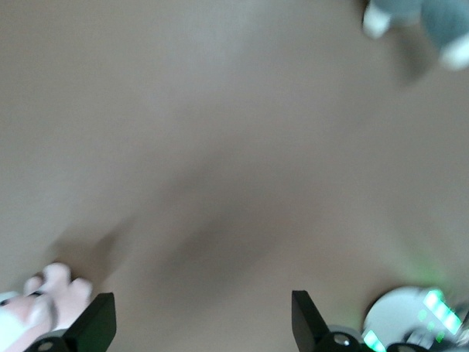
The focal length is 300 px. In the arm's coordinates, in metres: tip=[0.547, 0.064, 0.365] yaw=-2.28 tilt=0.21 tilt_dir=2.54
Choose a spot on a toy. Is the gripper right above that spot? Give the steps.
Toy: pixel (12, 319)
Going straight down, the gripper lands at: (209, 153)
Gap right in the image ~ -0.291 m
Gap up in the image ~ -0.210 m
Image right, in the arm's axes = (cos(yaw), sin(yaw)) = (cos(-2.28), sin(-2.28)) = (-0.651, -0.759)
Image up, in the arm's axes = (-sin(yaw), cos(yaw)) = (0.759, -0.651)
Move = gap right * image right + gap up * image up = -0.291 * (-0.651, -0.759) + (-0.210) * (0.759, -0.651) = (0.030, 0.358) m
Goal = tip + move = (0.547, 0.064) + (0.030, 0.358) = (0.577, 0.422) m
Length of the move = sqrt(0.030**2 + 0.358**2) = 0.359 m
Lined up (within 0.02 m)? 0.359 >= 0.02, so no
